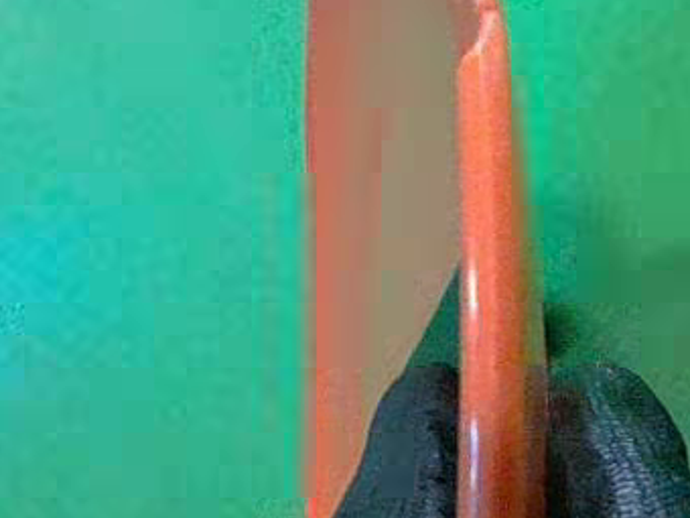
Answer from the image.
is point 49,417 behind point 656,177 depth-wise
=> Yes
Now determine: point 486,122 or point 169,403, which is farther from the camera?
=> Point 169,403
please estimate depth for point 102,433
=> Around 52.5 centimeters
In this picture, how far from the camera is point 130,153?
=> Around 52.1 centimeters
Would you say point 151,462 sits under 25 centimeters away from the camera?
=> No
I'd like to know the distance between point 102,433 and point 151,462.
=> Around 3.4 centimeters
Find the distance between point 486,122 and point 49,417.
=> Around 50.6 centimeters
